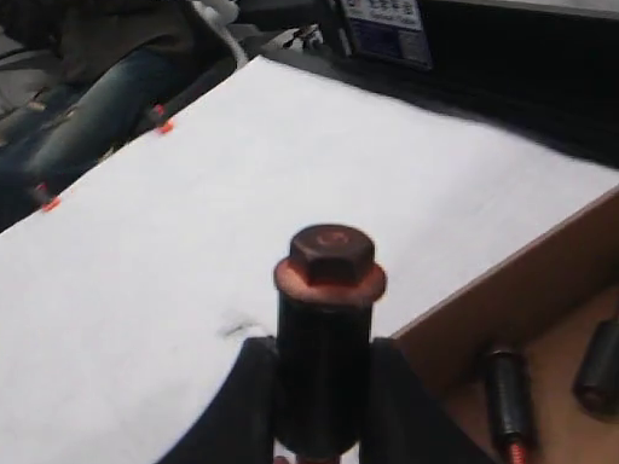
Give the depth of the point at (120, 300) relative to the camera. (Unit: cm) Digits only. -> 44.0
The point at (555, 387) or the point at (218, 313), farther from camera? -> point at (218, 313)
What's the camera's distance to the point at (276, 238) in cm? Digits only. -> 42.8
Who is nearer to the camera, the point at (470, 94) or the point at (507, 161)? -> point at (507, 161)
